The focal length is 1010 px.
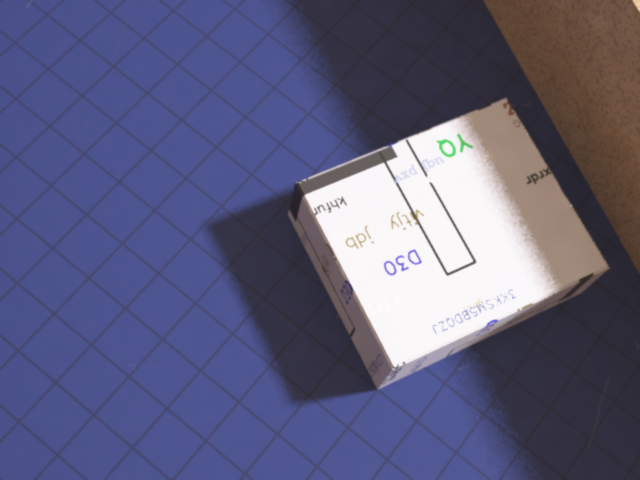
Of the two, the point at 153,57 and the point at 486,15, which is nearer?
the point at 153,57

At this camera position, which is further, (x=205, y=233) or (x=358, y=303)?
(x=205, y=233)

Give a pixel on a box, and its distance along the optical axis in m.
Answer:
(443, 240), 0.320 m

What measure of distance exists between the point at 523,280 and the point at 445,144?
5.2 cm

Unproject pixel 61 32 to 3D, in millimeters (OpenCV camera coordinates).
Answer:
(-93, -75, 362)

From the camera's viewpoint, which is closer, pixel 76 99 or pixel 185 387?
pixel 185 387

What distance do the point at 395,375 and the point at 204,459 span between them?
65mm

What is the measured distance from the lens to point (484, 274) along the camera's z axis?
31.7 cm

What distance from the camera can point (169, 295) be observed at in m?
0.331

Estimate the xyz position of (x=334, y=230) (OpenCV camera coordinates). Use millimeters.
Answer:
(5, -3, 317)

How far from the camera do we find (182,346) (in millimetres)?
325

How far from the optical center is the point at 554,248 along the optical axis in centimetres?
32.3

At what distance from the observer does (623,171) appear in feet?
1.119

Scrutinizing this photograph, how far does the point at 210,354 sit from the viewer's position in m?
0.326

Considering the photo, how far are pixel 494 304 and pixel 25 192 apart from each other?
16.0cm

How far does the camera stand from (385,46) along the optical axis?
37.6 cm

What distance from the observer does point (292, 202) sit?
0.334 m

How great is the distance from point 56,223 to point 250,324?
0.073 metres
